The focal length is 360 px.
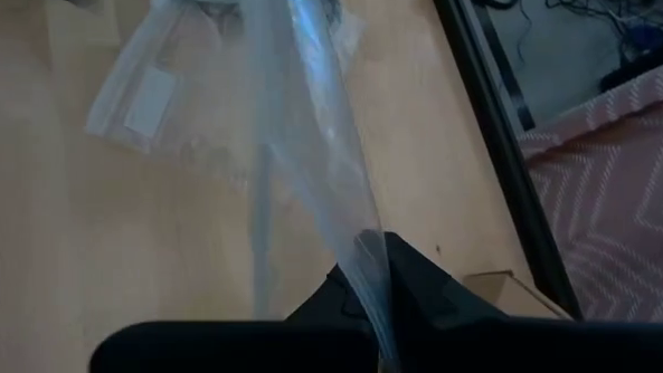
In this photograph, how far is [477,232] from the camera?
0.32 meters

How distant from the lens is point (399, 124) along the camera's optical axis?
0.33 meters

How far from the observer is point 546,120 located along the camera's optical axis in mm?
1457

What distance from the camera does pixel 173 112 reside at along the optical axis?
0.27 metres

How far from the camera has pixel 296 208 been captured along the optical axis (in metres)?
0.28

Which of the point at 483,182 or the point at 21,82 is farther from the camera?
the point at 483,182

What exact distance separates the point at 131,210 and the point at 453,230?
9.81 inches

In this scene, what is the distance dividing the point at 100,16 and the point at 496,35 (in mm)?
1587

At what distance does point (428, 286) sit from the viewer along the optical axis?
0.229ft

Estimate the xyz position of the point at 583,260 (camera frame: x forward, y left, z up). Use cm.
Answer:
(92.4, -65.5, -19.4)

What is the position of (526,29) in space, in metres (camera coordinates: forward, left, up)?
(1.570, -0.858, 0.693)

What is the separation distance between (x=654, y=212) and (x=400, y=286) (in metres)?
0.95

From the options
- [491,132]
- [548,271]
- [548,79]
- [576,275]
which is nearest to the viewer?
[548,271]

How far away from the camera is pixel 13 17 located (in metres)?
0.25

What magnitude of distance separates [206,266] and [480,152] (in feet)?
0.87

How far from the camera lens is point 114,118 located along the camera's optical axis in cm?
25.1

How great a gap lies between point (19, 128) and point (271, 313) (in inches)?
7.85

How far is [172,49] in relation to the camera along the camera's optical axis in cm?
27.8

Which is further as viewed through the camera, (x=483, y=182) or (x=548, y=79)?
(x=548, y=79)

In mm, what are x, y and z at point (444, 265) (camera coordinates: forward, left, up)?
(302, -95, -66)

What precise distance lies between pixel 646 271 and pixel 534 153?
0.36 metres

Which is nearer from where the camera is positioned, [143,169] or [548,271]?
[143,169]

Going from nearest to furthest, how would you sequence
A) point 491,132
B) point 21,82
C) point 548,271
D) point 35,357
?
point 35,357
point 21,82
point 548,271
point 491,132
